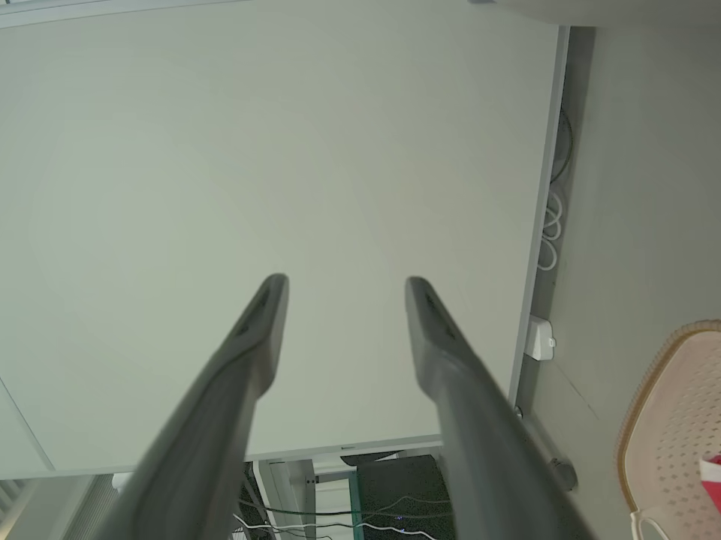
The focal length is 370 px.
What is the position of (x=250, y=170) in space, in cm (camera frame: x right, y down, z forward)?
(-19.0, -17.1, 62.4)

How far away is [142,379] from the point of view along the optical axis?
78.4cm

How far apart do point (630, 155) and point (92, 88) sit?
2.790 feet

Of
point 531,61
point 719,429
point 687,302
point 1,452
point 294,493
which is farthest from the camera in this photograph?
point 294,493

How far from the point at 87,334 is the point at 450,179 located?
778mm

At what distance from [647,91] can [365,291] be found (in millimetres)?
560

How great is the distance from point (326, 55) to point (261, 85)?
11.2 cm

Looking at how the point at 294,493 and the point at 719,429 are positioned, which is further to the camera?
the point at 294,493

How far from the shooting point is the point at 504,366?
88.2 centimetres

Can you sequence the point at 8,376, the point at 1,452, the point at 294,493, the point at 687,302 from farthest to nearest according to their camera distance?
the point at 294,493 > the point at 1,452 > the point at 8,376 > the point at 687,302

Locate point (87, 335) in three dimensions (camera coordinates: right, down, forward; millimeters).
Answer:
(-556, 134, 722)

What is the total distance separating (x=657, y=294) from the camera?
55.4 centimetres

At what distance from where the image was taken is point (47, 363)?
740 millimetres

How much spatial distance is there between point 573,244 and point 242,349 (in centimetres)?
80.7

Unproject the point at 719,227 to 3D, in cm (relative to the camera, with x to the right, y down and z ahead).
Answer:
(44.7, -5.3, 45.0)

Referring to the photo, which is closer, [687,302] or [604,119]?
[687,302]

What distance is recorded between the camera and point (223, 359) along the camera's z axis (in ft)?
0.254

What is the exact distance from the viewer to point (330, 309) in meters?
0.761

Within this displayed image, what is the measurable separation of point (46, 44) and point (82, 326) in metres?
0.503

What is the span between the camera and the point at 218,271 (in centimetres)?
69.7

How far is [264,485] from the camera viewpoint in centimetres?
100.5

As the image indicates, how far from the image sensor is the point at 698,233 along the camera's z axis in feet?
1.574

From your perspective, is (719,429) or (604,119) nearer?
(719,429)
